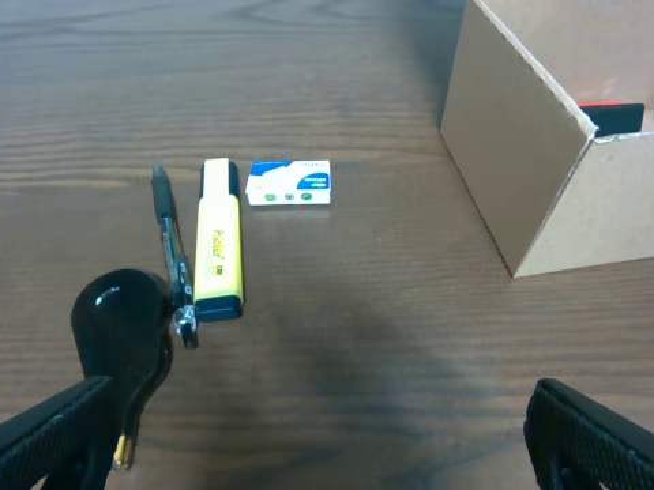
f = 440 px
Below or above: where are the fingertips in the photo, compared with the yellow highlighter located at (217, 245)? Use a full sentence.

In the photo, the fingertips are below the yellow highlighter located at (217, 245).

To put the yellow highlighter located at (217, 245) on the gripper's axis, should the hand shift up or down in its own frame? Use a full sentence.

To aim directly at the yellow highlighter located at (217, 245), the end effector must shift, in its own frame, down.

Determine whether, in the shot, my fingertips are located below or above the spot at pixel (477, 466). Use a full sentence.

In the shot, the fingertips are above the spot at pixel (477, 466).

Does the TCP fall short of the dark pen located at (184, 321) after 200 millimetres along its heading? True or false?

false

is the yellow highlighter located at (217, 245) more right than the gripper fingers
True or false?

false

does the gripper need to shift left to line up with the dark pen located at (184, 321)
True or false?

true

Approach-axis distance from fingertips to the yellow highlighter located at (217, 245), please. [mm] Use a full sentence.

The forward distance from the fingertips along the gripper's pointing direction to the yellow highlighter located at (217, 245) is 153 millimetres.

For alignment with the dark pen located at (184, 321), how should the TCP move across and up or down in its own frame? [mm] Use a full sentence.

In the gripper's own frame, pointing the fingers straight at the dark pen located at (184, 321) calls for a shift of 68 millimetres to the left and 62 millimetres down.

